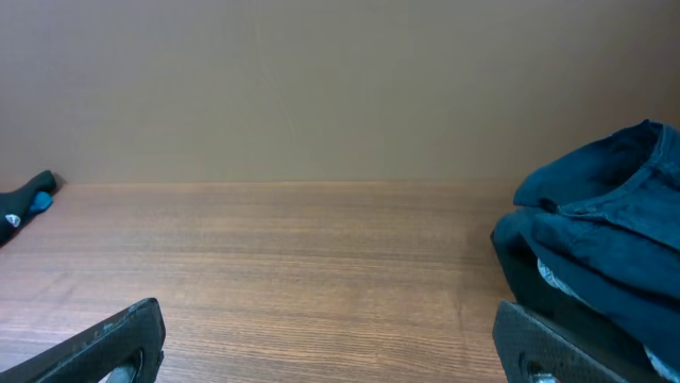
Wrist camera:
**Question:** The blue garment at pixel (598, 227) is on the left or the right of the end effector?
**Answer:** right

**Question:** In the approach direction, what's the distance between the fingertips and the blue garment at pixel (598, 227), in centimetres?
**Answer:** 15.4 cm

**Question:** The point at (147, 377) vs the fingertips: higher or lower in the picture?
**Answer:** lower

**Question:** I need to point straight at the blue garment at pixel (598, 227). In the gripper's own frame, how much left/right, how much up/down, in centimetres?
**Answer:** 19.8 cm to the right, 6.2 cm down

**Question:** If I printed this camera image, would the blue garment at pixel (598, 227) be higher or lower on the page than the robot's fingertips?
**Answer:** higher

